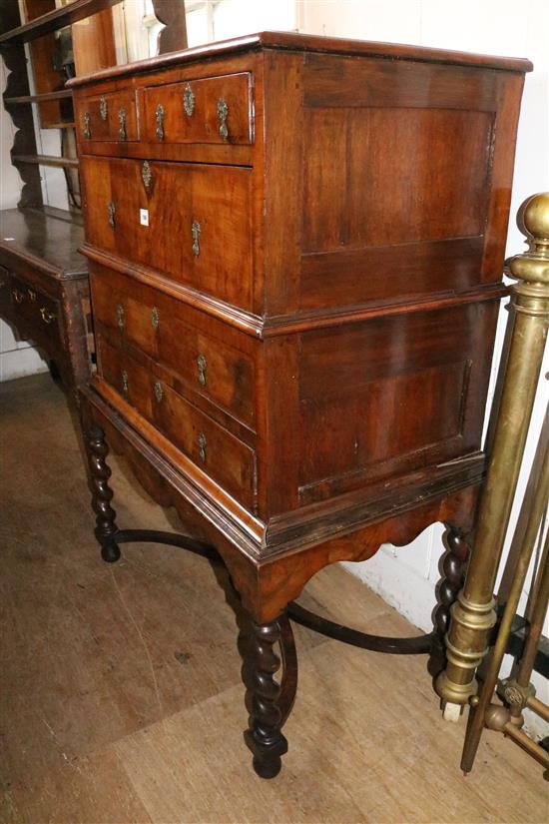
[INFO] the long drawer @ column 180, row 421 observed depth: 241 cm
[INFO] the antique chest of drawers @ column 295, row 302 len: 146 cm
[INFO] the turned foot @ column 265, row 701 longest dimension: 34 cm
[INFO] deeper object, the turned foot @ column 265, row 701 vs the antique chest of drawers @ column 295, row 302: The turned foot
